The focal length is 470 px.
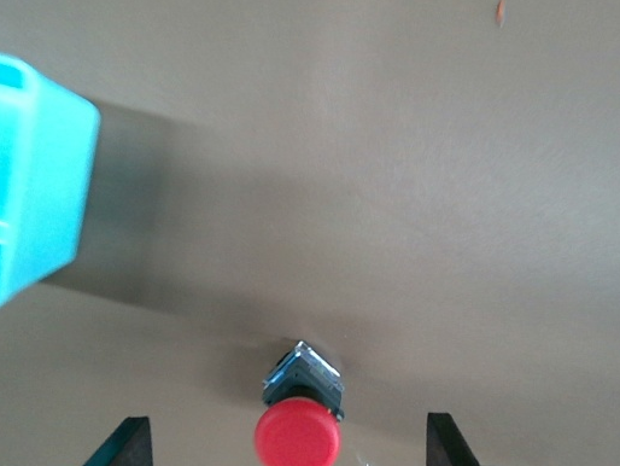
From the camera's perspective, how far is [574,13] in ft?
0.813

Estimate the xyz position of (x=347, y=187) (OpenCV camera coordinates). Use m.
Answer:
(0.022, -0.025, 0.264)

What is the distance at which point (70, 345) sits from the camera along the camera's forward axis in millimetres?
281

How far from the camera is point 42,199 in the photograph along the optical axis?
8.74 inches

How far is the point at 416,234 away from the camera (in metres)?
0.265

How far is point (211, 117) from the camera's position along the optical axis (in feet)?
0.858

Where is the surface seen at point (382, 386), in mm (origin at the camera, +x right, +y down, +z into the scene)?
(44, 93, 277)

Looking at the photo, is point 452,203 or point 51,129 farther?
point 452,203

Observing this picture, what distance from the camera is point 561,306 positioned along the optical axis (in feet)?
0.876

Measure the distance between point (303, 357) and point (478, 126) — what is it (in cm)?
16.2

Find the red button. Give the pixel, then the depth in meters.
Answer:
(297,438), 0.203 meters

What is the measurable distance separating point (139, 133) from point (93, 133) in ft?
0.078

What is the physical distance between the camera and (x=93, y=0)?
0.256m

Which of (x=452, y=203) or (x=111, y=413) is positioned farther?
(x=111, y=413)

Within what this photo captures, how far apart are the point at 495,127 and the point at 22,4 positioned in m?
0.265

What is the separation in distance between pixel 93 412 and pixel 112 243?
0.107 m

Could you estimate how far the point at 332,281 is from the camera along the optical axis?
27.0 centimetres

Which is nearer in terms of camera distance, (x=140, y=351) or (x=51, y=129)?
(x=51, y=129)
